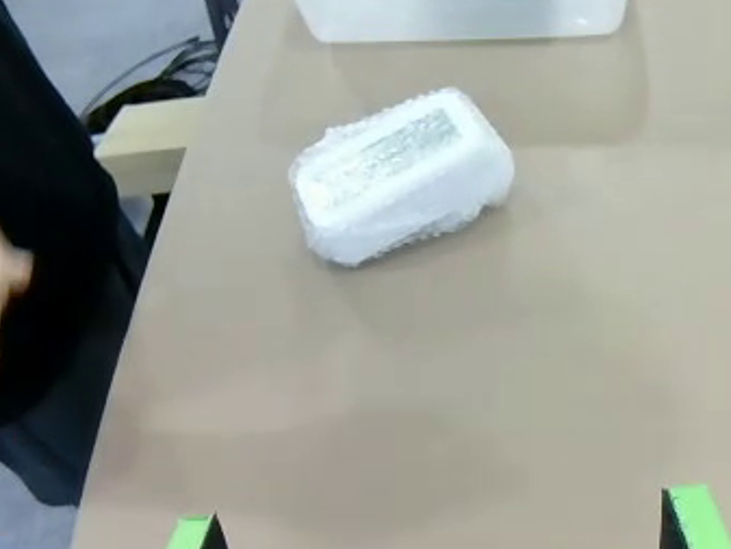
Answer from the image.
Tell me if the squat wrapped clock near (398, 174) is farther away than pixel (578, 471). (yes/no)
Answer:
Yes.
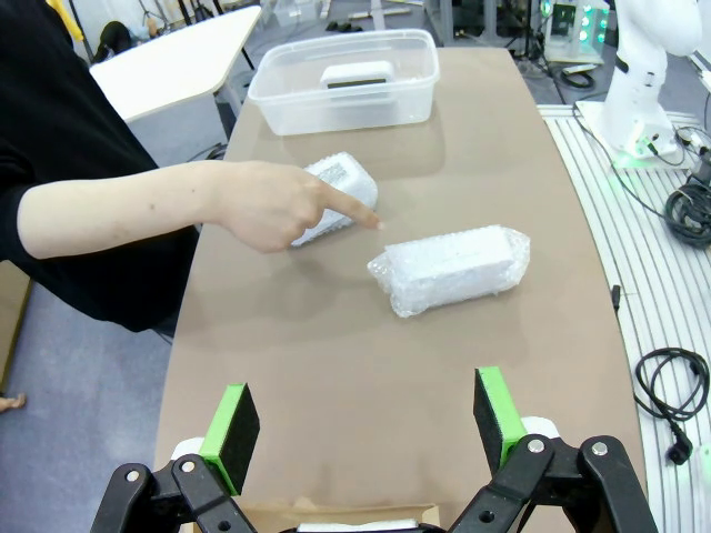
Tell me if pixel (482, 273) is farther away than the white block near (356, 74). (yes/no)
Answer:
No.
